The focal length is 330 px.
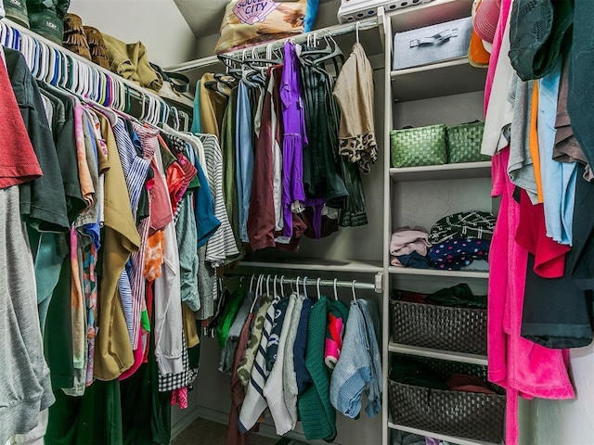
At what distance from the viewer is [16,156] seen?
68 cm

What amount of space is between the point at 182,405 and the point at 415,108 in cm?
167

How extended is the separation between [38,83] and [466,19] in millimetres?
1456

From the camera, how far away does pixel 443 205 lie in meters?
1.64

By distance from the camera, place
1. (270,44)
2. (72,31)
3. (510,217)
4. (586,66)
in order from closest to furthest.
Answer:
1. (586,66)
2. (510,217)
3. (72,31)
4. (270,44)

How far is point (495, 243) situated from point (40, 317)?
48.6 inches

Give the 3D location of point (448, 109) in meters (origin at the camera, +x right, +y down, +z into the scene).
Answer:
(0.74, -0.55, 1.63)

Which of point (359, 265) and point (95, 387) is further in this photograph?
point (359, 265)

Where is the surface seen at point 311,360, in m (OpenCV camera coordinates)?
(0.06, 0.57, 1.37)

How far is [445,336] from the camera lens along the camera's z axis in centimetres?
130

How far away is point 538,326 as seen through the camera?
2.25 feet

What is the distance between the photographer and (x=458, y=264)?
1339mm

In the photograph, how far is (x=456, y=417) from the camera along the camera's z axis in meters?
1.26

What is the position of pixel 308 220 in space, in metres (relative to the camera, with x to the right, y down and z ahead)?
(0.05, -0.01, 1.52)

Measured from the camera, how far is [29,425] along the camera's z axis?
707 mm

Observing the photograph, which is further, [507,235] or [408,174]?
[408,174]

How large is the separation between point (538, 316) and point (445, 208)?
1.01 metres

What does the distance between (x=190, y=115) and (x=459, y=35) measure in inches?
51.0

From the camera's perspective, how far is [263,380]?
4.62 ft

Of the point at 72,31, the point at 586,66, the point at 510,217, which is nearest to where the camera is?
the point at 586,66

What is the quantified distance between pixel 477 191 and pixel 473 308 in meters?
0.58

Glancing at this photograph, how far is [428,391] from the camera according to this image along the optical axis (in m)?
1.30
